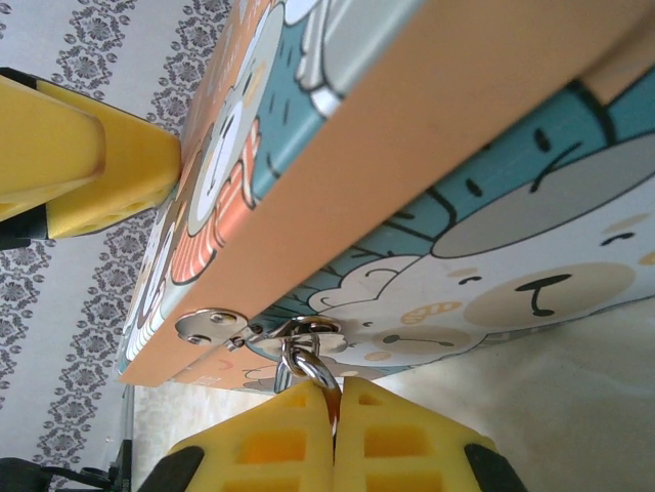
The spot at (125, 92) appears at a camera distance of 62 cm.
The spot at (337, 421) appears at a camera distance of 7 cm.
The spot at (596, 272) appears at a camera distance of 6 cm.
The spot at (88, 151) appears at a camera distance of 10 cm.
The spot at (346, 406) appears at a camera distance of 8 cm.
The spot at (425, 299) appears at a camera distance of 7 cm.
